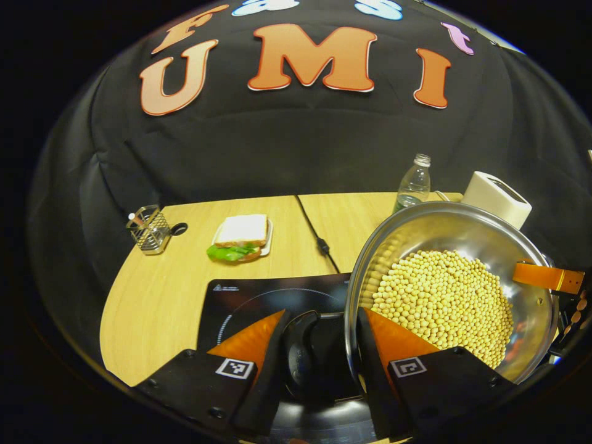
Of point x=382, y=229 and point x=251, y=237, the one sitting further away is point x=251, y=237.
Between point x=157, y=192 and point x=290, y=231, the one lying at greater depth is point x=157, y=192.
Point x=157, y=192 and point x=427, y=122 are 1.057 meters apart.
Point x=168, y=197 has a depth from the camera of 0.665 meters.
Measured in 3D, the distance from point x=290, y=231 to point x=361, y=199 is 0.246 meters.
Measured from the camera, point x=361, y=199 is 0.559 meters away.
In this image, the depth of point x=427, y=122 is roughly 0.496 meters.
